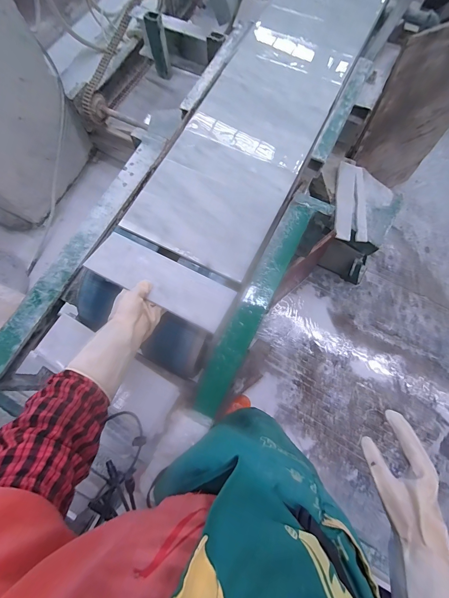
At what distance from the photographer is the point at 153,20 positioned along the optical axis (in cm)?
99.8

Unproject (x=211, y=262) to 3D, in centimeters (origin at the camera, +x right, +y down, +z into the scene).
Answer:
(-2.8, -7.9, 59.1)

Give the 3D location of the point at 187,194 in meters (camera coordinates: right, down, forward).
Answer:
(-0.085, -0.236, 0.619)

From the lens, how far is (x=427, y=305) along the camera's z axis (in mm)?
1288

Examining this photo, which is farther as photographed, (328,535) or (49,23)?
(49,23)

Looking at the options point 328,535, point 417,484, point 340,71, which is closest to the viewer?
point 328,535

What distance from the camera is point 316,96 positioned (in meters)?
0.701

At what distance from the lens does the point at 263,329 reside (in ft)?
4.225

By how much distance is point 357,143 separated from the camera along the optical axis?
1018 millimetres

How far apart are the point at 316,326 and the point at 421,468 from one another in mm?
951

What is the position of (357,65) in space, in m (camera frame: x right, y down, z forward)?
(0.356, -0.625, 0.731)

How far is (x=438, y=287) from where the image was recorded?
1.318 m

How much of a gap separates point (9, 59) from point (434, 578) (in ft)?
5.569

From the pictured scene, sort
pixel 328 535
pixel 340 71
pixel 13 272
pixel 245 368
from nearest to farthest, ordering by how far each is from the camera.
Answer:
1. pixel 328 535
2. pixel 340 71
3. pixel 245 368
4. pixel 13 272

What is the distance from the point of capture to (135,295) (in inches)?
19.33

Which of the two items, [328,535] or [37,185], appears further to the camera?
[37,185]

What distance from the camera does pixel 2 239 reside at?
142.6 centimetres

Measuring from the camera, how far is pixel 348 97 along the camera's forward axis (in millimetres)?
700

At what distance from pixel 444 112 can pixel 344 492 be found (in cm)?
155.9

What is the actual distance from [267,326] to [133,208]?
0.858 metres

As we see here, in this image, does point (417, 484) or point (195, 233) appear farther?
point (195, 233)

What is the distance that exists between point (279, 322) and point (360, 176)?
68.2 cm

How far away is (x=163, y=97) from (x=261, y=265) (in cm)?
186.2
